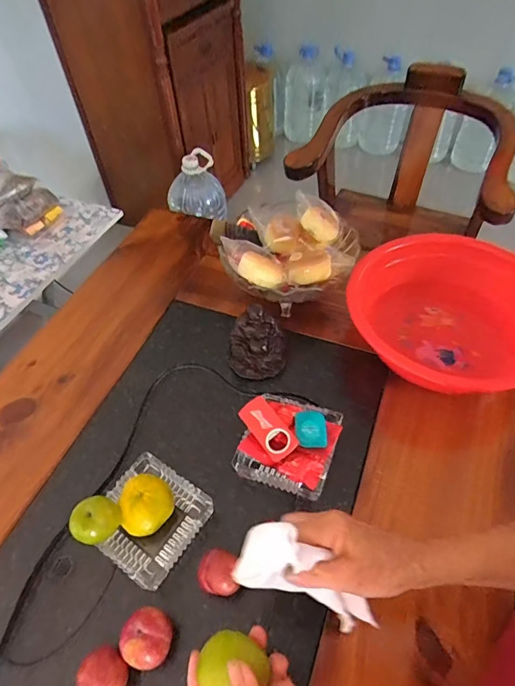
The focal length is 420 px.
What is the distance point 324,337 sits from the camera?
28.12 inches

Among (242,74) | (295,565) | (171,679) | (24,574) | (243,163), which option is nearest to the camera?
(295,565)

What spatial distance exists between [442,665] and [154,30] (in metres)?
1.65

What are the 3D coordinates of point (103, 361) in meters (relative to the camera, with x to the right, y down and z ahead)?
(-0.246, 0.029, 0.677)

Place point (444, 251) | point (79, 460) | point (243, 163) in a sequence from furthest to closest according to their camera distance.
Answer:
point (243, 163)
point (444, 251)
point (79, 460)

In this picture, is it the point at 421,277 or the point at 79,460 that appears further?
the point at 421,277

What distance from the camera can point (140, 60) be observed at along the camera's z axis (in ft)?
4.59

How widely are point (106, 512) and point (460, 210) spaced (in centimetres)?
256.0

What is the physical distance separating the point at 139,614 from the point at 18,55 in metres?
1.71

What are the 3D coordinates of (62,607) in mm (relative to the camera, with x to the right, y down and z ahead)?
(-225, 305, 490)

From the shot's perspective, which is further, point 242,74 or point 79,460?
point 242,74

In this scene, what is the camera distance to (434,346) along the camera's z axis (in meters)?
0.67

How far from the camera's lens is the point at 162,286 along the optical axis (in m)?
0.79

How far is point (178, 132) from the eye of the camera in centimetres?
160.1

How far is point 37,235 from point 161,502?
3.292 ft

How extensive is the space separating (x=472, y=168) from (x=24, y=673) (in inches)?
97.82

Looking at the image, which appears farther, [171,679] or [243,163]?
[243,163]

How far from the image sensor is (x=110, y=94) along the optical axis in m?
1.54

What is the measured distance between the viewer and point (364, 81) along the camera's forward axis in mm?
2052

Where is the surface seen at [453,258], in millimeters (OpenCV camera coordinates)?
(330, -142, 715)

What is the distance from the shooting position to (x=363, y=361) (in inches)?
26.06

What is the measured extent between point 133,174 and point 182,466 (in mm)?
1595

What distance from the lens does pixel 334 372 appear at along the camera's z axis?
2.144ft
